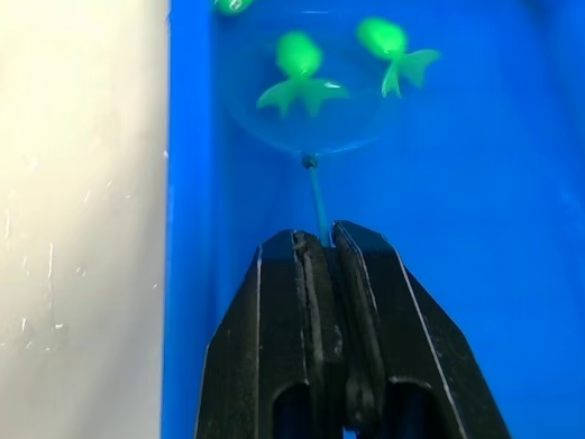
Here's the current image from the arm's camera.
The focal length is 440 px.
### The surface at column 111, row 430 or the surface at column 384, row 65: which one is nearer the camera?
the surface at column 111, row 430

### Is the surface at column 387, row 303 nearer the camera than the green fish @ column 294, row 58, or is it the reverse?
the surface at column 387, row 303

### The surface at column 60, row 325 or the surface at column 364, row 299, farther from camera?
the surface at column 60, row 325

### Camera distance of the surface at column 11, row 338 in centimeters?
about 15.0 centimeters

